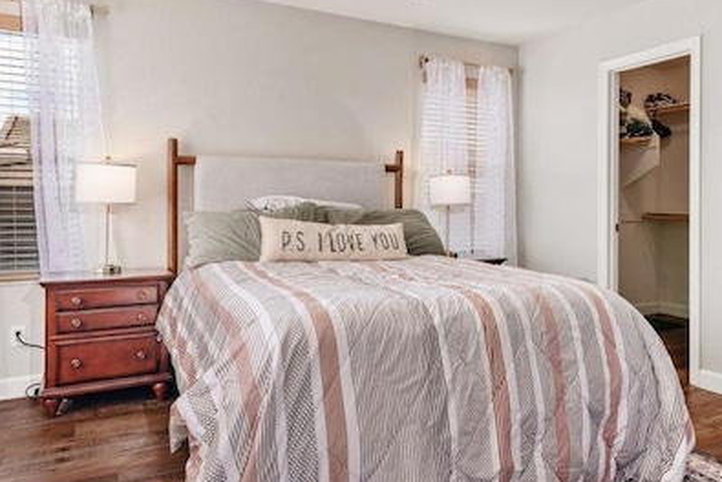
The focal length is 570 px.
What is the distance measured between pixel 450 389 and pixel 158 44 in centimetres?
298

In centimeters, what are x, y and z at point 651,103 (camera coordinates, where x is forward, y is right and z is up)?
(535, 281, 134)

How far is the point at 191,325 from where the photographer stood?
255 cm

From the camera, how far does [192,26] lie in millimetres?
3752

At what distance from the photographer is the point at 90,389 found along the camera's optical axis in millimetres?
3158

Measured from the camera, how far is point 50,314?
3086 millimetres

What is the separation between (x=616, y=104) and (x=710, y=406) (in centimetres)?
217

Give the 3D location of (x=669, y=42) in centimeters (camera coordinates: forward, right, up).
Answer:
(366, 206, 133)

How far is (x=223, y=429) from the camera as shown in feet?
5.28

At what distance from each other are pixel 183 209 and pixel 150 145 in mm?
462

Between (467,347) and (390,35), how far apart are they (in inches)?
126

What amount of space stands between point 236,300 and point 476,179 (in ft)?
10.2

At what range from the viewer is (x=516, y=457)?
1.92 meters

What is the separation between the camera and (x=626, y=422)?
2121mm

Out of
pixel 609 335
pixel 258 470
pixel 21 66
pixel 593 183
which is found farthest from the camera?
pixel 593 183

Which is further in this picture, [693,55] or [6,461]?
[693,55]

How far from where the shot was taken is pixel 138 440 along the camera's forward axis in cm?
279

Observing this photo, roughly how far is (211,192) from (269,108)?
76cm

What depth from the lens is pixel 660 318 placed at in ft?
18.0

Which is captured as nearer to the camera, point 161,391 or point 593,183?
point 161,391

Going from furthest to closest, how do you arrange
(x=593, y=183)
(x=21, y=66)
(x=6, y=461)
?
(x=593, y=183), (x=21, y=66), (x=6, y=461)

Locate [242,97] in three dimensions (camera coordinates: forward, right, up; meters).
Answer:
(3.94, -0.82, 1.01)
